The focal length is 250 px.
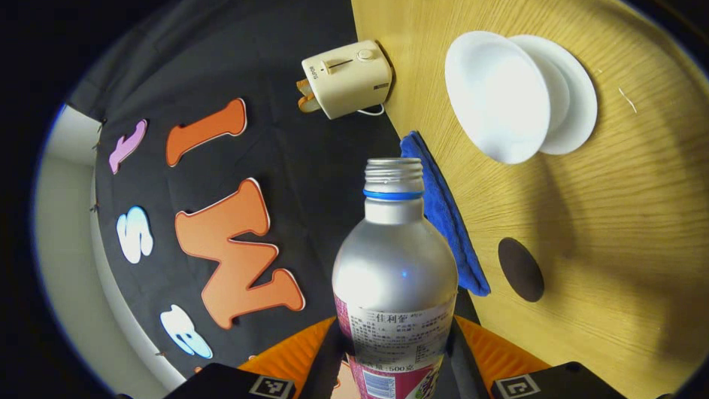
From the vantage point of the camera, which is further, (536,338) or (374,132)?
(374,132)

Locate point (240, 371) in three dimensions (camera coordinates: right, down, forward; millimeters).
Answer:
(-51, 75, 65)

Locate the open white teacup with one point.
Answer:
(500, 98)

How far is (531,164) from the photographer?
0.481 ft

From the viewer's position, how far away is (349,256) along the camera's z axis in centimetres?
10.0

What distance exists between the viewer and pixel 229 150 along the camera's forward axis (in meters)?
0.557

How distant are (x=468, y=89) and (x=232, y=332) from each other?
0.671 metres

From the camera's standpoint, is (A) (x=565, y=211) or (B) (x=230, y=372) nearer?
(B) (x=230, y=372)

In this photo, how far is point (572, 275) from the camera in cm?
12.3

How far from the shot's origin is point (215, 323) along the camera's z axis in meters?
0.466

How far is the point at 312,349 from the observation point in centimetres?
9.6

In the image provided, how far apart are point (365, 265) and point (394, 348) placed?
0.048 m

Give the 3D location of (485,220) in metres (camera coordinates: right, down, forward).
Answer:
(0.160, 0.026, 0.263)

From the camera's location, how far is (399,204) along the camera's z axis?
0.096 meters

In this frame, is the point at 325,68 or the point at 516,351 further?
the point at 325,68

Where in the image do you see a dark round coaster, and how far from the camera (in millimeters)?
(520, 269), 207 millimeters

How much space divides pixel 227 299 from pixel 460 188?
0.559 meters

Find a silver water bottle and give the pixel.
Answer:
(395, 279)

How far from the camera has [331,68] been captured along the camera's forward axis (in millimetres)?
361

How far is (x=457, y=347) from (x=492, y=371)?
0.101 ft
